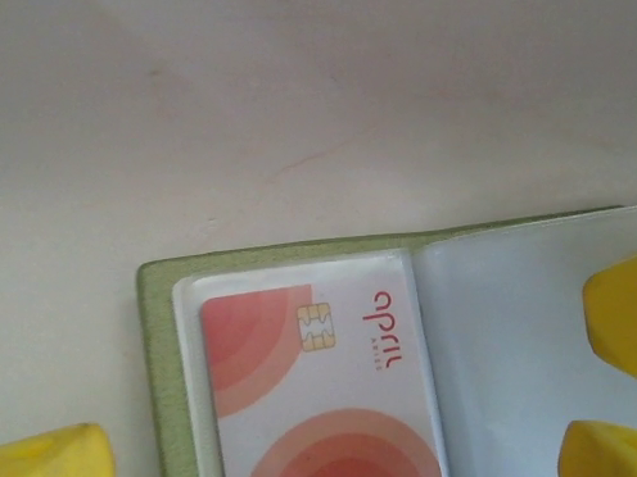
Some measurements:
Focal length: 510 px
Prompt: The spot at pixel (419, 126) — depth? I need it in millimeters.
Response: 158

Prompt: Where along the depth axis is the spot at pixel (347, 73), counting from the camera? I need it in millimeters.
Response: 156

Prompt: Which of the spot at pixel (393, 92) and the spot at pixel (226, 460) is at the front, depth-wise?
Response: spot at pixel (226, 460)

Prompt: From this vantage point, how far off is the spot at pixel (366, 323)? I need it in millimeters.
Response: 130

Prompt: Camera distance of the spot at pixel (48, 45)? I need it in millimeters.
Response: 139

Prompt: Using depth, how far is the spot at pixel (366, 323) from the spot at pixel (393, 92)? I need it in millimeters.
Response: 74

